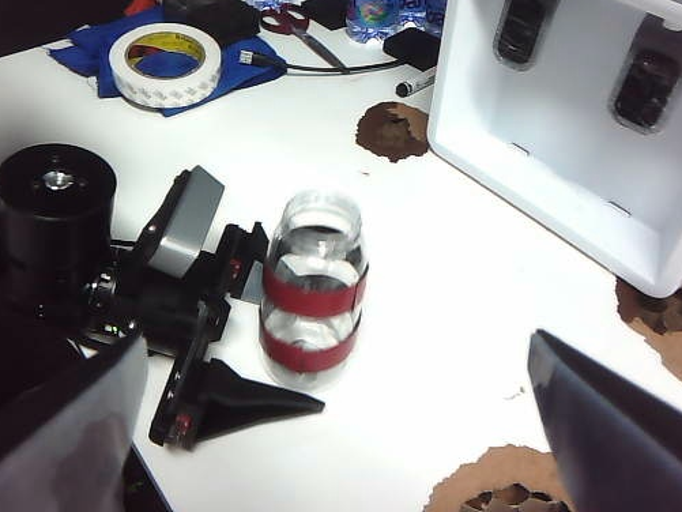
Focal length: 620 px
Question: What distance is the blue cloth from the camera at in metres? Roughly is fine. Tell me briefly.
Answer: Close to 0.72 metres.

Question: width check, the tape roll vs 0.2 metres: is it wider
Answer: No.

